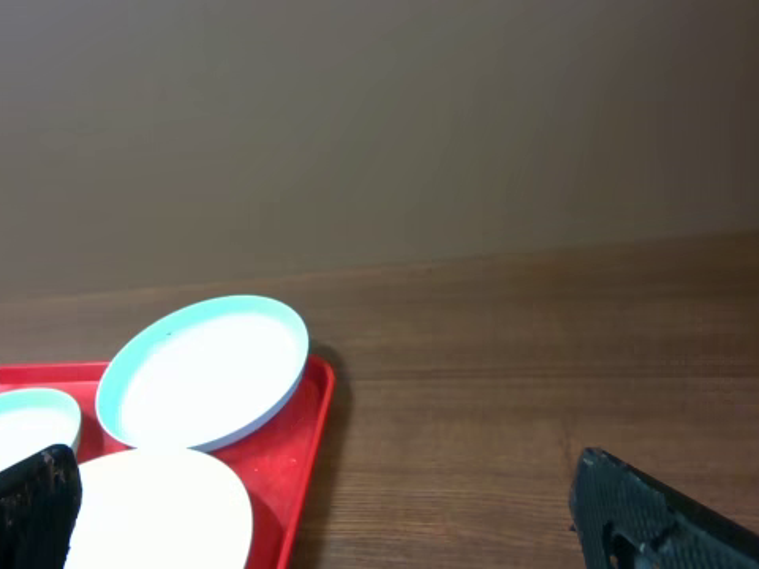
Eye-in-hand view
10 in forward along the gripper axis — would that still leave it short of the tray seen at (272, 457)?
No
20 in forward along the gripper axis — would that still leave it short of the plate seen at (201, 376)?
No
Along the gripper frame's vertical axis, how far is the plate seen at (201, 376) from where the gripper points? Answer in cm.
Down: 19.5 cm
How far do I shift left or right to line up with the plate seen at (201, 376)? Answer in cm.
Left: 11.3 cm
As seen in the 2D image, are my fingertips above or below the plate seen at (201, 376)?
Below
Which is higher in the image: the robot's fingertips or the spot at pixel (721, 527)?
The robot's fingertips
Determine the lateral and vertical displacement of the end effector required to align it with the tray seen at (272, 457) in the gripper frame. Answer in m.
Left: 0.039 m, down: 0.191 m
